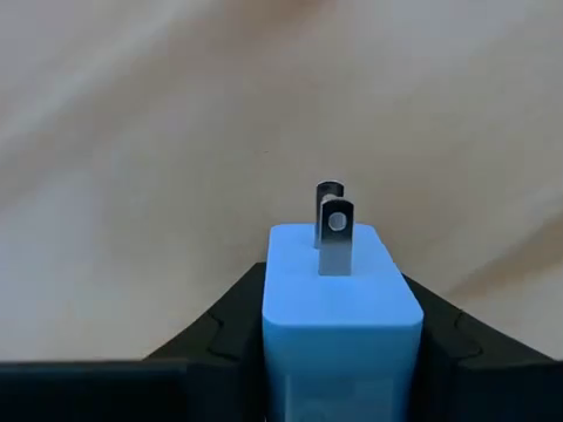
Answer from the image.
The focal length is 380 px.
[request] Hey, which is nearer the camera, the light-blue plug block at pixel (341, 307) or point (538, 32)?
Options: the light-blue plug block at pixel (341, 307) | point (538, 32)
[reply] the light-blue plug block at pixel (341, 307)
[request] Tell me if point (370, 118) is beyond 0.18 meters from the camera.
Options: Yes | No
[reply] No
[request] Tell me the distance from the camera to point (449, 95).
Options: 0.188 meters | 0.095 meters
[reply] 0.095 meters
[request] Looking at this photo, what's the depth of point (96, 21)?
Options: 0.059 meters | 0.132 meters | 0.089 meters | 0.197 meters
[reply] 0.089 meters
